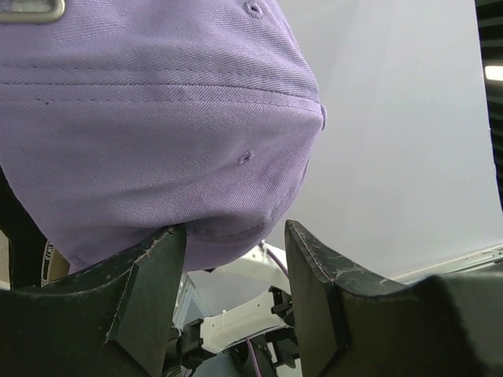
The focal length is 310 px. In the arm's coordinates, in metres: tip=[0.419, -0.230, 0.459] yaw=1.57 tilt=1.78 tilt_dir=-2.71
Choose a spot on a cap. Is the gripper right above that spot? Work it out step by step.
Cap: at (157, 118)
Going straight down, the gripper lands at: (234, 226)
Offset right in the picture ≈ -0.060 m
Offset up in the picture ≈ -0.019 m, after correcting for the viewing angle (in raw pixels, the point is above the landing spot)
Picture right, in the arm's axes = (cos(yaw), sin(yaw)) = (cos(1.57), sin(1.57)) = (0.001, 1.000)
Picture up, in the arm's axes = (-sin(yaw), cos(yaw)) = (-1.000, 0.001)
Move = offset right · picture right + offset up · picture up = -0.060 · (0.001, 1.000) + (-0.019) · (-1.000, 0.001) = (0.019, -0.060) m
New position = tip + move = (0.419, -0.230) + (0.019, -0.060) = (0.438, -0.290) m
Distance to move = √(0.019² + (-0.060)²) = 0.063 m
Lined up (within 0.02 m)? 0.063 ≥ 0.02, so no
